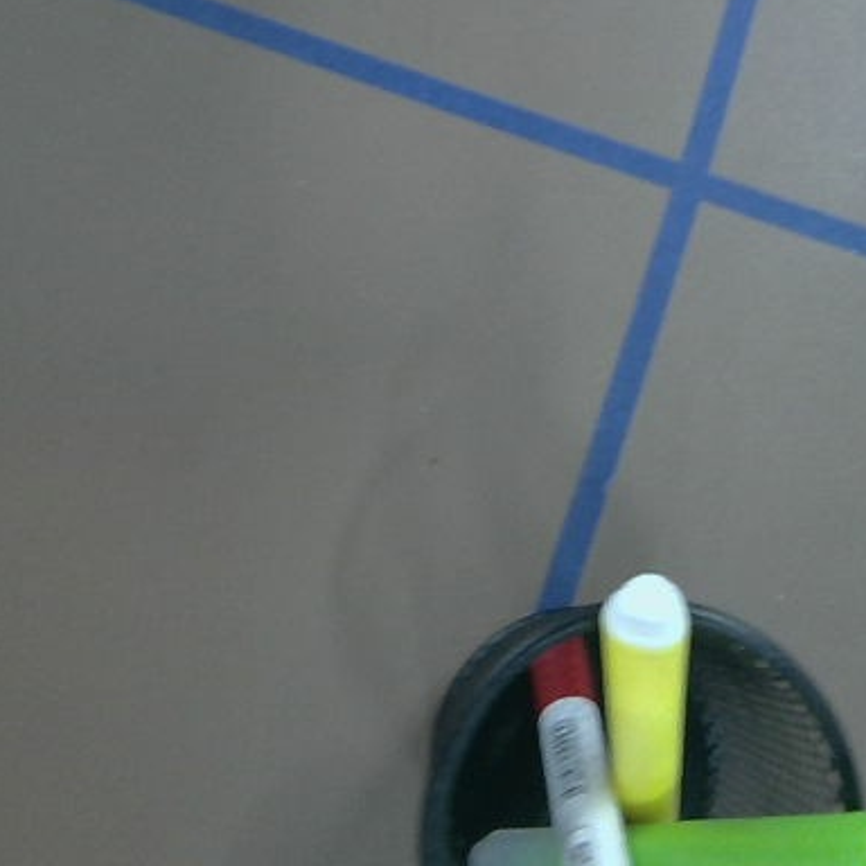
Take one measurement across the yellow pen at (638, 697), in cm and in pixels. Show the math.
Actual size ~ 1.6 cm
Endpoints: (605, 697), (684, 697)
Apparent size = 684 - 605 = 79 px
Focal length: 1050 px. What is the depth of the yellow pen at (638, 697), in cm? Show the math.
Depth = focal length * actual size / apparent size = 1050 * 1.6 / 79 = 21.3 cm
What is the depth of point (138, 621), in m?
0.29
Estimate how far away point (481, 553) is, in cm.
30.9
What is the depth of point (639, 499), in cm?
31.8
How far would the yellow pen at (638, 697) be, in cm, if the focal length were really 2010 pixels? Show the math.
Depth = focal length * actual size / apparent size = 2010 * 1.6 / 79 = 40.7 cm
